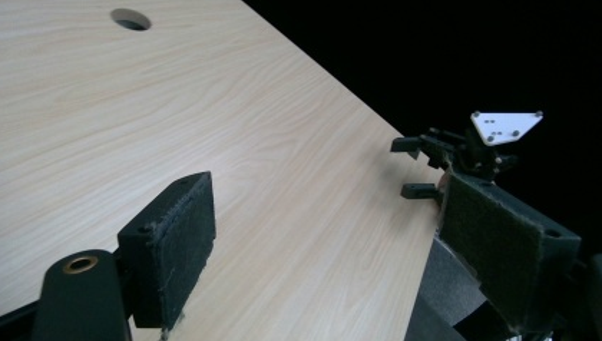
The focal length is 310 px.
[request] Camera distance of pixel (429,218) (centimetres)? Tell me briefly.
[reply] The z-distance from the camera to pixel (429,218) is 46.3 centimetres.
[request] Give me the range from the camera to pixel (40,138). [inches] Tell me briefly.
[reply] The estimated depth of pixel (40,138) from the camera is 10.7 inches.
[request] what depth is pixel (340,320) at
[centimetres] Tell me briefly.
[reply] Pixel (340,320) appears at a camera distance of 29.8 centimetres.
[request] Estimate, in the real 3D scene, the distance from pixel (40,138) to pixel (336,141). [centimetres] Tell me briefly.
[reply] Measured point to point, pixel (40,138) and pixel (336,141) are 35.0 centimetres apart.
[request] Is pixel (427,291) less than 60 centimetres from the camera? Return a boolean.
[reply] False
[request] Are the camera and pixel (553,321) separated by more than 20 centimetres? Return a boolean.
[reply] False
